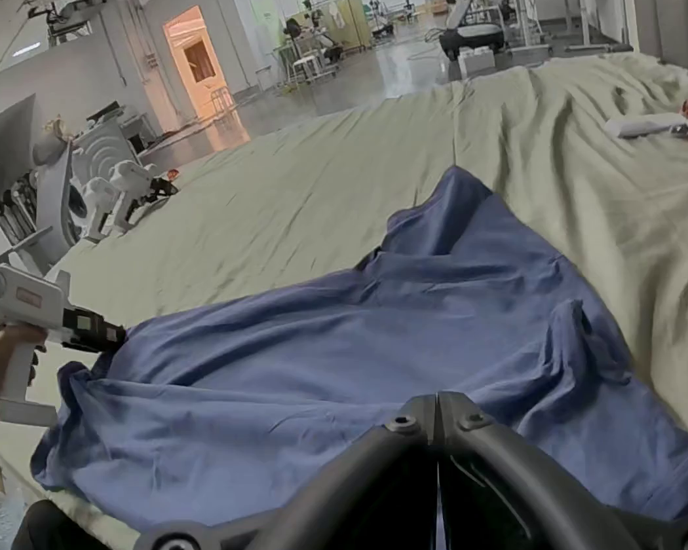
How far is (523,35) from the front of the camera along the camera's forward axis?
3.281 m

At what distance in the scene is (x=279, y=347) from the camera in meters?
0.365

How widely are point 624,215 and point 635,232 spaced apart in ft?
0.100

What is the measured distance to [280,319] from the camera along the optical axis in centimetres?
39.5

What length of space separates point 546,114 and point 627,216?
339 millimetres

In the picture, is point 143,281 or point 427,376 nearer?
point 427,376

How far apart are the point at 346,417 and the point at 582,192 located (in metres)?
0.354

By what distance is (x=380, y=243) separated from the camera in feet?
1.452

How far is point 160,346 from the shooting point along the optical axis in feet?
1.443

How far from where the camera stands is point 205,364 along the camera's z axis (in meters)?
0.379

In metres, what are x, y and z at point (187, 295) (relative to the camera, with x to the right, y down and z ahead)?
(-0.234, 0.034, 0.534)

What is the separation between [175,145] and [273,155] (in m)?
5.861

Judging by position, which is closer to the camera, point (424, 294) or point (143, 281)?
point (424, 294)

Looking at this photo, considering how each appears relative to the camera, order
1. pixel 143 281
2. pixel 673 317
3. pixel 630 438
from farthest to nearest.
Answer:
pixel 143 281
pixel 673 317
pixel 630 438

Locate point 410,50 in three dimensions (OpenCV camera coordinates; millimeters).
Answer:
(857, -3395, 4908)

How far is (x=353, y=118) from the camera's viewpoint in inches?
37.25

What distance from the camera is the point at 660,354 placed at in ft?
0.645

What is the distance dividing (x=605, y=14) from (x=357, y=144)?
3.731 m

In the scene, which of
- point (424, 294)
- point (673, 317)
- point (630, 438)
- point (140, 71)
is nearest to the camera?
point (630, 438)

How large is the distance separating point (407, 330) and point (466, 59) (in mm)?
3344

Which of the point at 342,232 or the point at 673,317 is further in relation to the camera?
the point at 342,232

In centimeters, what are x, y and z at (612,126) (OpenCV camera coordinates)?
(39.2, -22.1, 42.1)

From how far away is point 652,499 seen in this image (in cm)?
13.3
